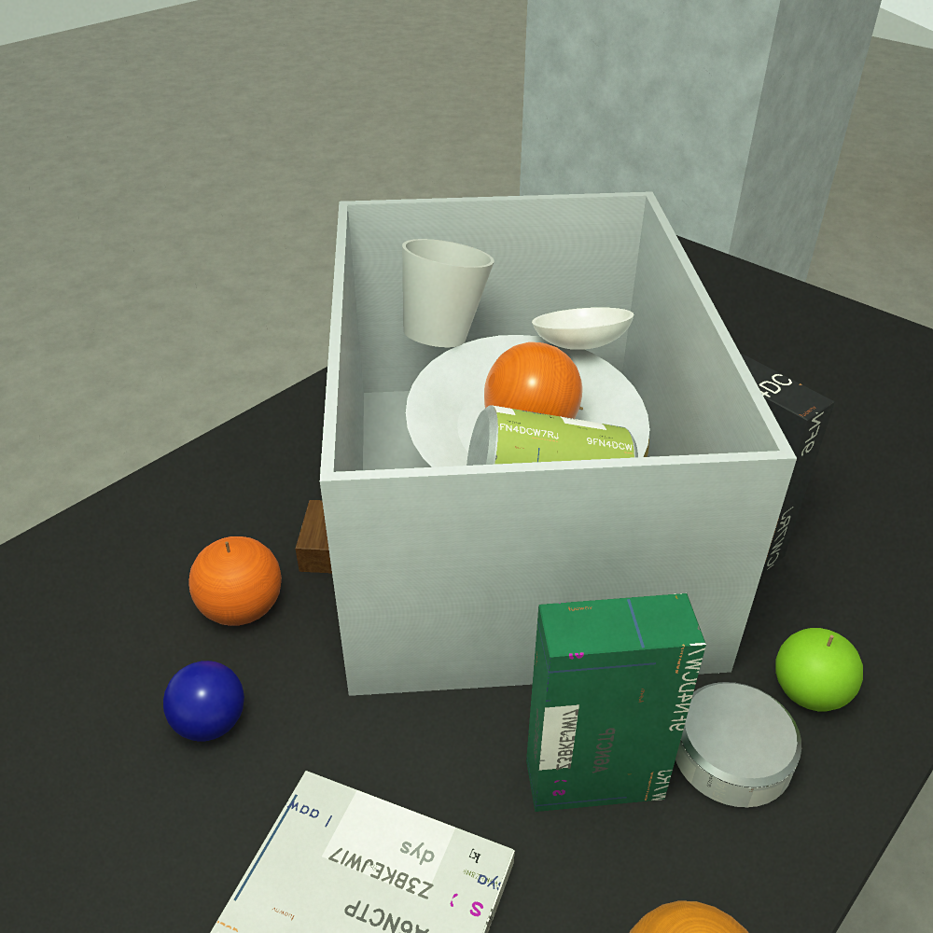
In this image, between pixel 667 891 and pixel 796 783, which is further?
pixel 796 783

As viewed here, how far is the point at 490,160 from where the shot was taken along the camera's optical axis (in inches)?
131.37

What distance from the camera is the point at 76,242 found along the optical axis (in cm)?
284.5

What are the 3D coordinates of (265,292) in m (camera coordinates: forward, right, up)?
(2.613, -0.571, 0.494)

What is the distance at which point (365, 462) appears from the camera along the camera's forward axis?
0.915 m

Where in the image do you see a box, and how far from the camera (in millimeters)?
[610,699], 557 millimeters

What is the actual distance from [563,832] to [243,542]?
0.330m

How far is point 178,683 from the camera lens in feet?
2.139

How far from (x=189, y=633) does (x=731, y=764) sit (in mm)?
431

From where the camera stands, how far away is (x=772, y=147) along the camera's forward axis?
1.905m

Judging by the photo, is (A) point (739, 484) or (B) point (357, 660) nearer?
(A) point (739, 484)

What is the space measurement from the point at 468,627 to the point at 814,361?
0.605 meters

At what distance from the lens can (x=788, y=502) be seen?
2.481ft

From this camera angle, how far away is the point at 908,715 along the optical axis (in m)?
0.696

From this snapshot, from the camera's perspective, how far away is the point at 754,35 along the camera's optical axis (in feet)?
5.624

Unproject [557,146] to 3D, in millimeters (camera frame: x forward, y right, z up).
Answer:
(2152, 213, 747)

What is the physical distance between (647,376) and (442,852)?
0.497 meters

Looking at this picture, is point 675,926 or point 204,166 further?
point 204,166

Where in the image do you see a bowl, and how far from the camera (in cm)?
(583, 320), 85.2 cm
